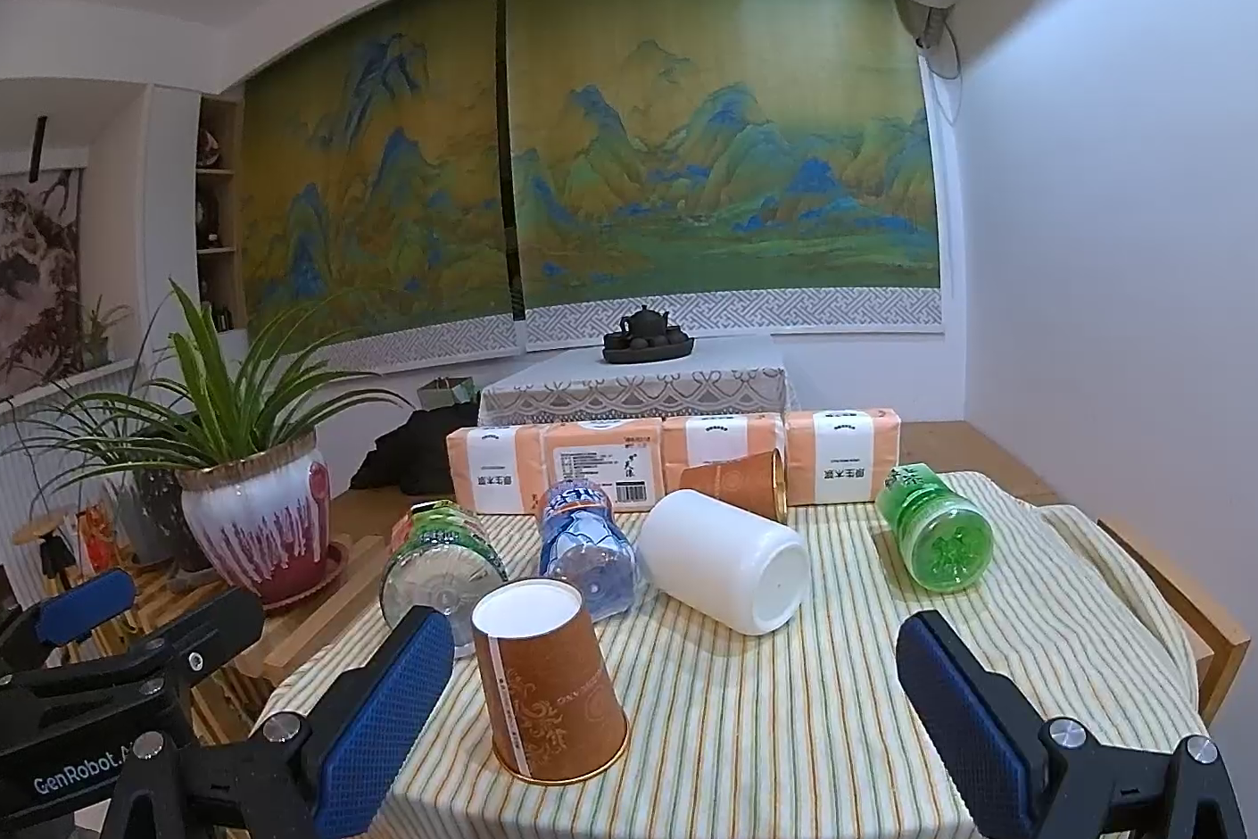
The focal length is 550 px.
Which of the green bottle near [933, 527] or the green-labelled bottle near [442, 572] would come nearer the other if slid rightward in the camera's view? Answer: the green-labelled bottle
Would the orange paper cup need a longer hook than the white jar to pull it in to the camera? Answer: no
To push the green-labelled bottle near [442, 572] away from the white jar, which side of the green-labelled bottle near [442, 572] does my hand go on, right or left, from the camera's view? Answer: right
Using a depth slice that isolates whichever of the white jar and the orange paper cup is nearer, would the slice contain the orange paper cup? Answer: yes
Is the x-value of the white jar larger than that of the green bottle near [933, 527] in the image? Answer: no
